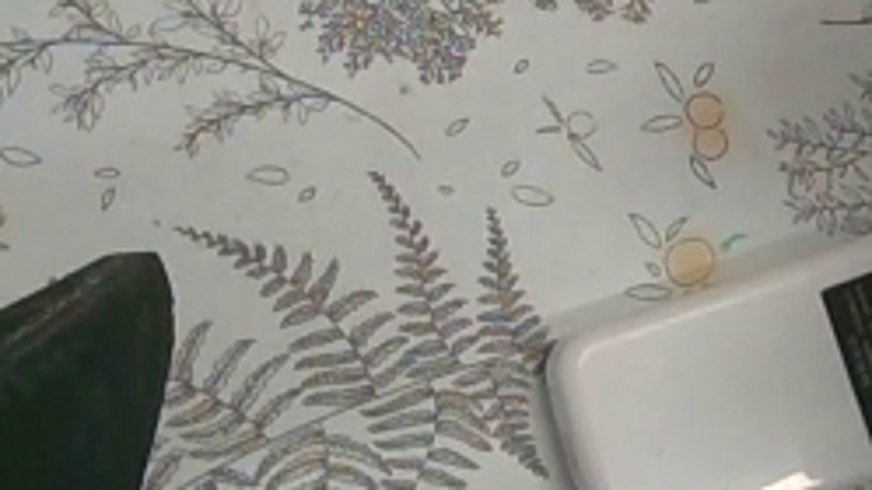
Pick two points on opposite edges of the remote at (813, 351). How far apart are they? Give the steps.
Real size ≈ 5.4 cm
Opposite edges: (778, 259), (862, 481)
Size in pixels = √((862 − 778)² + (481 − 259)²) = 237 px
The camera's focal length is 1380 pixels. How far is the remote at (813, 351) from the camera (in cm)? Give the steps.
Distance = focal length × real size ÷ size in pixels = 1380 × 5.4 ÷ 237 = 31.4 cm
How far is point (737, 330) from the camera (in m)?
0.309
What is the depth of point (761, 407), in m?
0.306
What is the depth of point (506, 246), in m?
0.314
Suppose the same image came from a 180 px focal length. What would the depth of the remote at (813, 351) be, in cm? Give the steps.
Distance = focal length × real size ÷ size in pixels = 180 × 5.4 ÷ 237 = 4.1 cm
